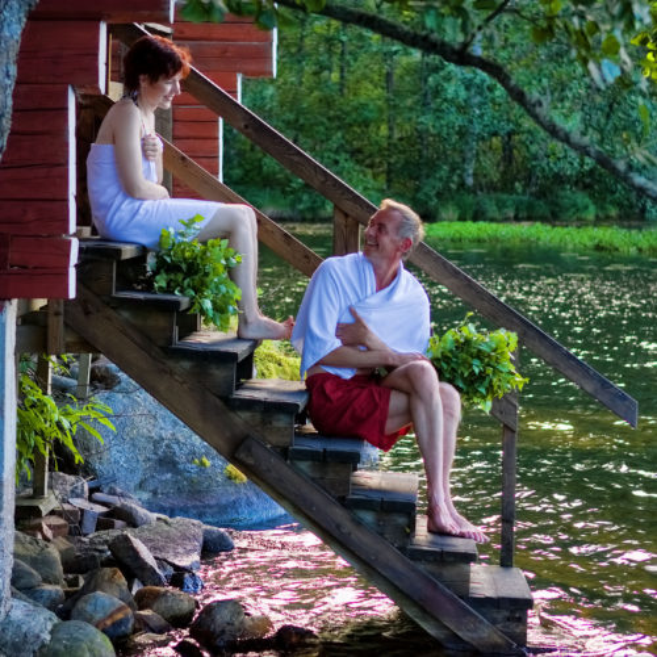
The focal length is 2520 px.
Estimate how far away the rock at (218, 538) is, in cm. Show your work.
Edges: (202, 543), (234, 543)
Physical size: about 19.4 cm
Apparent size = 234 - 202 = 32 px
Depth = focal length * physical size / apparent size = 2520 * 19.4 / 32 = 1527.8 cm
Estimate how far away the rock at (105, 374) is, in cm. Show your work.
Edges: (90, 377), (120, 377)
Physical size: about 22.0 cm
Apparent size = 120 - 90 = 30 px
Depth = focal length * physical size / apparent size = 2520 * 22.0 / 30 = 1848.0 cm
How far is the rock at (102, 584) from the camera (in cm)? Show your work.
Edges: (64, 603), (133, 596)
Physical size: about 33.9 cm
Apparent size = sqrt((133 - 64)^2 + (603 - 596)^2) = 69 px
Depth = focal length * physical size / apparent size = 2520 * 33.9 / 69 = 1238.1 cm
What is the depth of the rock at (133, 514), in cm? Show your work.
Edges: (114, 505), (150, 524)
Physical size: about 25.0 cm
Apparent size = sqrt((150 - 114)^2 + (524 - 505)^2) = 41 px
Depth = focal length * physical size / apparent size = 2520 * 25.0 / 41 = 1536.6 cm
